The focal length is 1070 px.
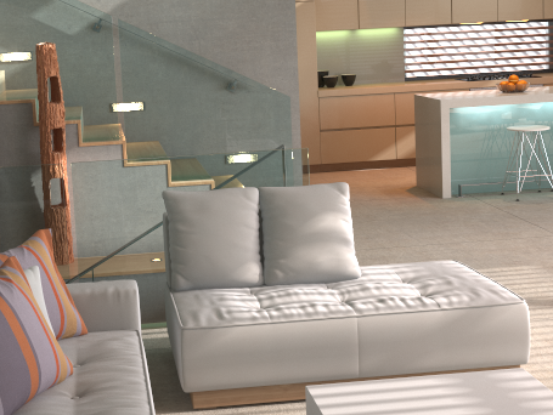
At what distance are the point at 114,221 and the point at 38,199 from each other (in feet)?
1.45

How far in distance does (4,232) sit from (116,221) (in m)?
0.62

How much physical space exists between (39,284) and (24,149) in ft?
12.2

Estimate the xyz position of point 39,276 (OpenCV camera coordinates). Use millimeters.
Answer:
(-960, 278, 4308)

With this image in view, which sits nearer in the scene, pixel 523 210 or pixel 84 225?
pixel 84 225

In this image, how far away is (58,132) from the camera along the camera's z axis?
772 centimetres

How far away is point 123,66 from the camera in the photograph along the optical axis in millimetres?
7896

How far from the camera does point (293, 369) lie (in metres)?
4.80

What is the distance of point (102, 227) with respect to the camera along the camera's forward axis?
5943 millimetres

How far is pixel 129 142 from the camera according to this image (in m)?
8.00

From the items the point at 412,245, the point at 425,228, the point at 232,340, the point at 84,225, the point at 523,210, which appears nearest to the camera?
the point at 232,340

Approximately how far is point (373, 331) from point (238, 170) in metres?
1.55

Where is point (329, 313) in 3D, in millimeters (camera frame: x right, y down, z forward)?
(234, 471, 4830)

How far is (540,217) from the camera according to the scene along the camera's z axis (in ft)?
29.0

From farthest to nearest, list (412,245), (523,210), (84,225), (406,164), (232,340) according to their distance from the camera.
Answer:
(406,164) → (523,210) → (412,245) → (84,225) → (232,340)

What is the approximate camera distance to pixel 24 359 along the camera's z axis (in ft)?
12.1

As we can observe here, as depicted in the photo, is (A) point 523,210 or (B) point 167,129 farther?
(A) point 523,210

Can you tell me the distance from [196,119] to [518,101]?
333 cm

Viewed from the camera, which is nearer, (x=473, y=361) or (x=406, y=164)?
(x=473, y=361)

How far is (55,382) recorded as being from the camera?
3939 mm

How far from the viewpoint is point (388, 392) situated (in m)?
4.26

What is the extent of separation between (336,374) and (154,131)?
364 cm

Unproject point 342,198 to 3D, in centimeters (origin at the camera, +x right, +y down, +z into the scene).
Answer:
(33, -5, 548)
